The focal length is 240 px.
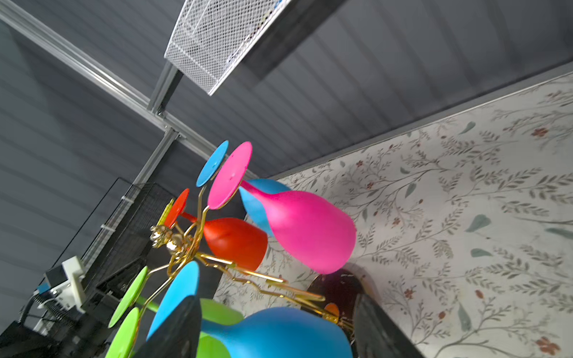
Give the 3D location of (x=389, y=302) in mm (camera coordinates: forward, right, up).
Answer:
(381, 155, -175)

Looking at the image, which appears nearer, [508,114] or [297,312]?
[297,312]

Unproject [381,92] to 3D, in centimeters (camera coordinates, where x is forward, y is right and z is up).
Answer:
(51.4, 19.9, 17.3)

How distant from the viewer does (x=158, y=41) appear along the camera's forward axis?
581 mm

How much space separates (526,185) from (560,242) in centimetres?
7.4

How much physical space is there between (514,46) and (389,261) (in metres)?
0.37

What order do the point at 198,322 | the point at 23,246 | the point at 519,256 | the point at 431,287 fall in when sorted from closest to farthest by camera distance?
the point at 198,322
the point at 519,256
the point at 431,287
the point at 23,246

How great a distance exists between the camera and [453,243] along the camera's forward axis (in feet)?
1.16

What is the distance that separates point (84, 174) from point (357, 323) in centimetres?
86.0

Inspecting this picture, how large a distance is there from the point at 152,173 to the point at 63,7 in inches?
18.20

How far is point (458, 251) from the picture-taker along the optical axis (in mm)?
344

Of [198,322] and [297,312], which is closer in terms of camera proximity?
[198,322]

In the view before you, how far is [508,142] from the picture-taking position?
1.198 ft

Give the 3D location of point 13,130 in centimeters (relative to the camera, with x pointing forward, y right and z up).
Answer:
(61.0, -72.2, 12.0)

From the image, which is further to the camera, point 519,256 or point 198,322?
point 519,256

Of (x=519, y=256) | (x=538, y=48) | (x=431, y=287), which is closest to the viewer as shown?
(x=519, y=256)

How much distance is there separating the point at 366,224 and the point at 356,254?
58mm

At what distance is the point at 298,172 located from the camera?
78.3 centimetres

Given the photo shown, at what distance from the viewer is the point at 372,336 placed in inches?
3.29

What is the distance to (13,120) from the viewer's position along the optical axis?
613 mm

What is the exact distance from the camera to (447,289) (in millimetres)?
333

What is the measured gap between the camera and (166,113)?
0.83m

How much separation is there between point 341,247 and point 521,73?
41.1 cm
